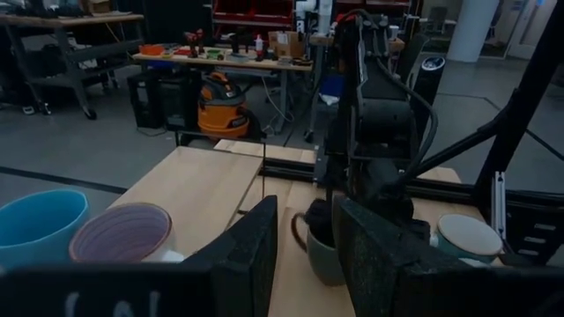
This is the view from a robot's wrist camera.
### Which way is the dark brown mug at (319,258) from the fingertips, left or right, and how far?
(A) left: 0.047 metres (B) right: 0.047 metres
B

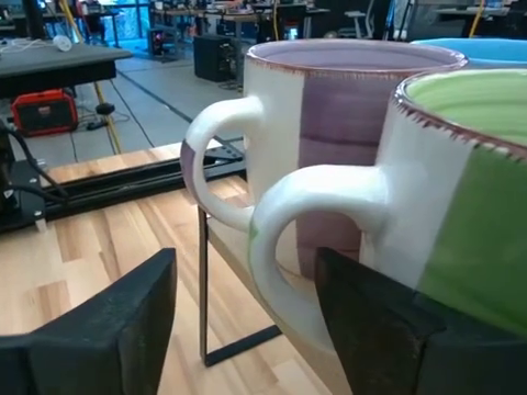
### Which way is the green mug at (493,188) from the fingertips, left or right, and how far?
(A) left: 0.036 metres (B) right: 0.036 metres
B

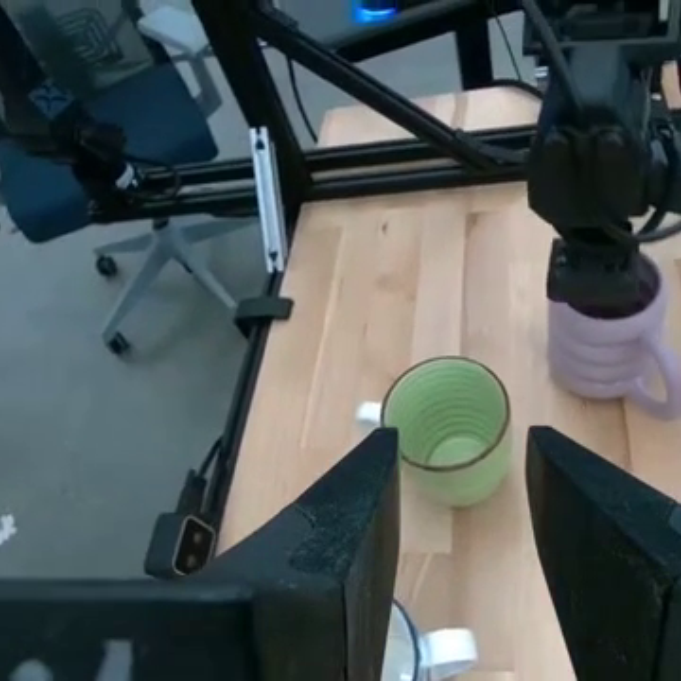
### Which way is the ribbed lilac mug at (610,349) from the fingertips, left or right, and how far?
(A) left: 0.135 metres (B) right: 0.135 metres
B

